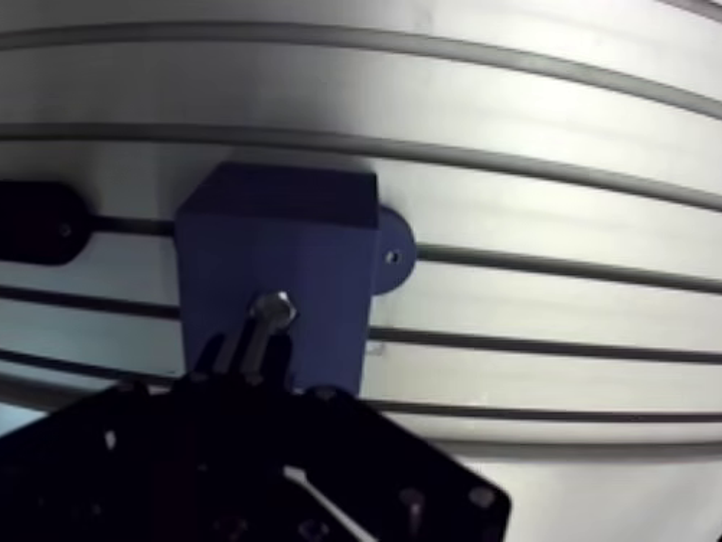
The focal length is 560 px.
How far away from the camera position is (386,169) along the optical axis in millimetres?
255

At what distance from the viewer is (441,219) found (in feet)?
0.872

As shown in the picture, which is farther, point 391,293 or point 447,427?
point 447,427

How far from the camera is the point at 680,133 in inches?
9.50

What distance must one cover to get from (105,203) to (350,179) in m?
0.130

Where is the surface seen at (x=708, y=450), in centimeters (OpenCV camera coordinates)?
(25.6, 13.0, 33.2)

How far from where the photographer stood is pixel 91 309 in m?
0.294

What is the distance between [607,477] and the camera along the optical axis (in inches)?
13.07

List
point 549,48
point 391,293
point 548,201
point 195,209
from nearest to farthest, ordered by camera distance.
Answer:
1. point 195,209
2. point 549,48
3. point 548,201
4. point 391,293

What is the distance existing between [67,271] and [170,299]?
0.065m

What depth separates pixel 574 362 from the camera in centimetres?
30.3

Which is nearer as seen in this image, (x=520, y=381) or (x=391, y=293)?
(x=391, y=293)

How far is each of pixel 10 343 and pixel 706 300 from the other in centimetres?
43.7

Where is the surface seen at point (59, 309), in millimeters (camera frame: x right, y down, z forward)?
(-179, 22, 293)

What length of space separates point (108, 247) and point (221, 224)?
11.7 cm

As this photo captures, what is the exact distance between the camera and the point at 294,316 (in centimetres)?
20.9

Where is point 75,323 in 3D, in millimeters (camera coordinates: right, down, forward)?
(-170, 31, 297)

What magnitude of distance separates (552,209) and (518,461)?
0.165m

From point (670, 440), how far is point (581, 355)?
11.8 centimetres

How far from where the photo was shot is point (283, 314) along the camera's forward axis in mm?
208

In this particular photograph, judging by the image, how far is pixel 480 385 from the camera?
12.21 inches

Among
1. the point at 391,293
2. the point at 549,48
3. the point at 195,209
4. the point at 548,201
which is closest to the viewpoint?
the point at 195,209

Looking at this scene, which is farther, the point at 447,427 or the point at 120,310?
the point at 447,427
